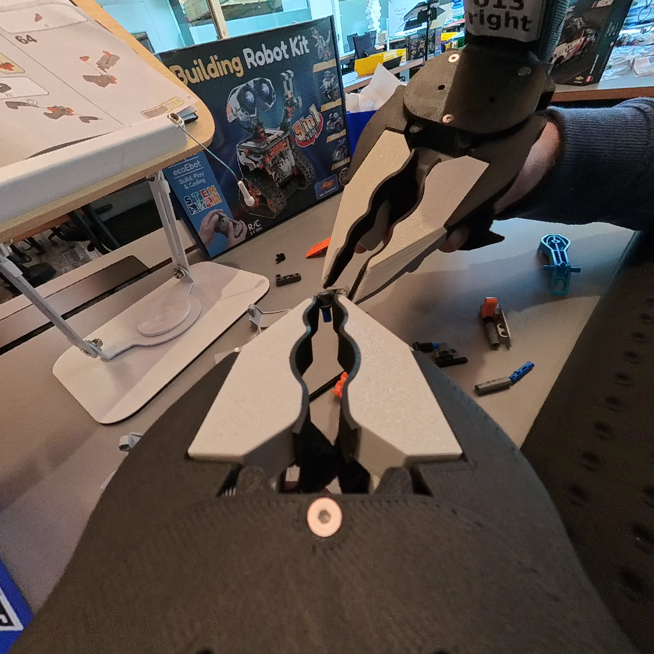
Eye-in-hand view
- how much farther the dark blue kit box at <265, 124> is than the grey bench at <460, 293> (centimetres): 11
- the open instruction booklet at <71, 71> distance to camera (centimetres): 22
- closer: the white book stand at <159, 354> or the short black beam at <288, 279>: white book stand
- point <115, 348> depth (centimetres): 30
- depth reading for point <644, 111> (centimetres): 19
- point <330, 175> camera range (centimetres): 49
